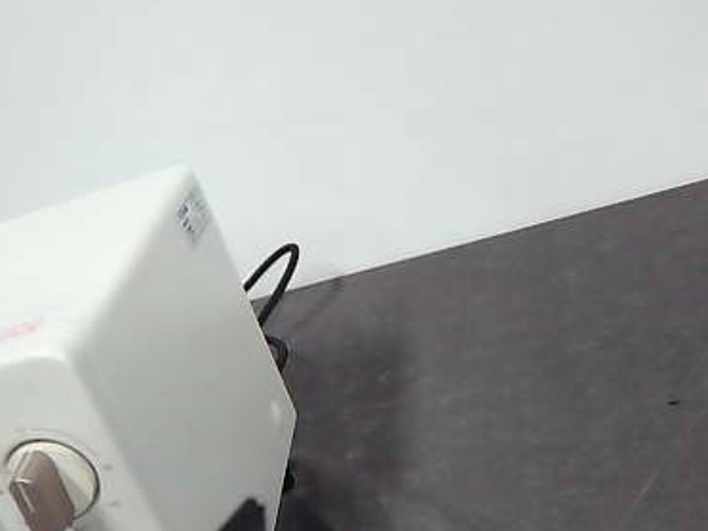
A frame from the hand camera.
From where the picture was taken, the spot at pixel column 200, row 480 is about 36.4 cm away.
The z-distance from the camera to the spot at pixel column 330, row 311 is 72.3 cm.
The distance between the lens and the spot at pixel column 115, row 385 is 31.2 cm.
The spot at pixel column 299, row 33 is at a depth of 68.3 cm.
The straight-line distance between the spot at pixel column 187, row 94 and the spot at pixel column 299, row 33 is 10.5 cm.
In this image, the depth of the spot at pixel column 547, row 294 is roughly 63.9 cm.
